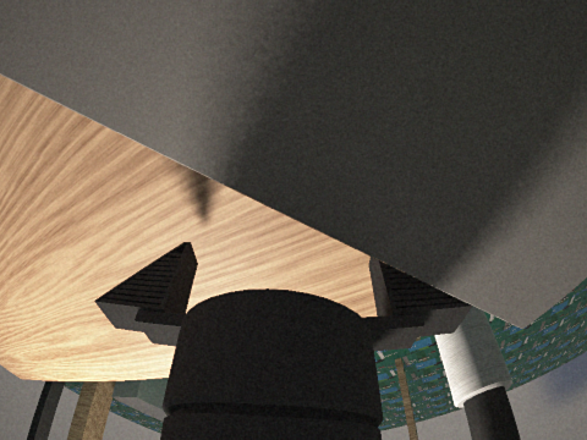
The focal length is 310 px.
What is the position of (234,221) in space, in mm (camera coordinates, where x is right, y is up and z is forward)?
(-30, -1, 153)

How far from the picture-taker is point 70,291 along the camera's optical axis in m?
0.199

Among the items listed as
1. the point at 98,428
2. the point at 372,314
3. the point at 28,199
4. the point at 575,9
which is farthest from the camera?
the point at 98,428

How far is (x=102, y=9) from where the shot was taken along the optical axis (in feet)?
0.139

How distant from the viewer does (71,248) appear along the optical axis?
16.8cm

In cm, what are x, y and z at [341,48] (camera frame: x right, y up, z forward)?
(0.9, 3.2, 5.0)

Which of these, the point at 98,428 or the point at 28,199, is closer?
the point at 28,199

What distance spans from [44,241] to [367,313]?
235mm

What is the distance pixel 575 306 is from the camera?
1.678m

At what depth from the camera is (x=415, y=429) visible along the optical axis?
4.779ft

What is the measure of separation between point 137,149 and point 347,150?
10.7 centimetres

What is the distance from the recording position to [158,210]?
14.9 centimetres

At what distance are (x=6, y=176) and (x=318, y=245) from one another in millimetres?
201

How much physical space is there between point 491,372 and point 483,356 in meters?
0.026

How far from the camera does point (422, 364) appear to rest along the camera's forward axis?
199.0 cm

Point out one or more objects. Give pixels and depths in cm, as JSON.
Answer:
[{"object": "box", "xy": [382, 119], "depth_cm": 5.8}]

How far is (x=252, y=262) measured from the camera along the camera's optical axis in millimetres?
171

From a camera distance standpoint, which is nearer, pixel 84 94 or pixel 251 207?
pixel 84 94
